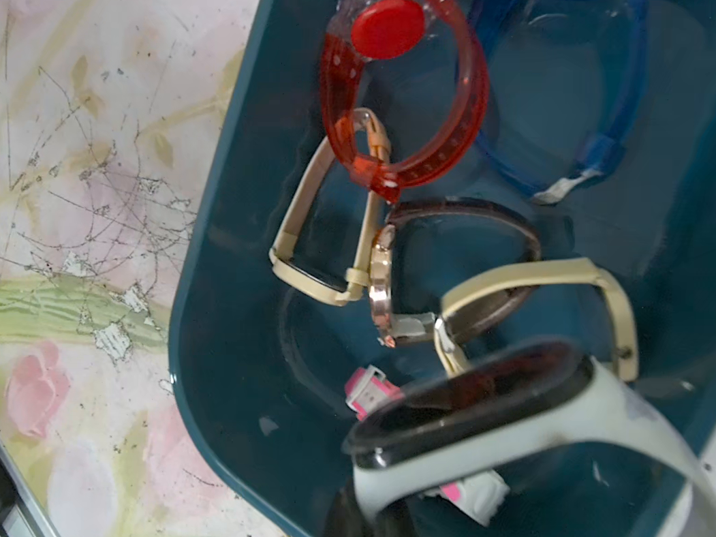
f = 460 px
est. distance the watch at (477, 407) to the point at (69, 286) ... 29 cm
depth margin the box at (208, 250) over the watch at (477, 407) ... 9 cm
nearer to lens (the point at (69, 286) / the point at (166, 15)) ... the point at (166, 15)
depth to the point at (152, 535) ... 27 cm
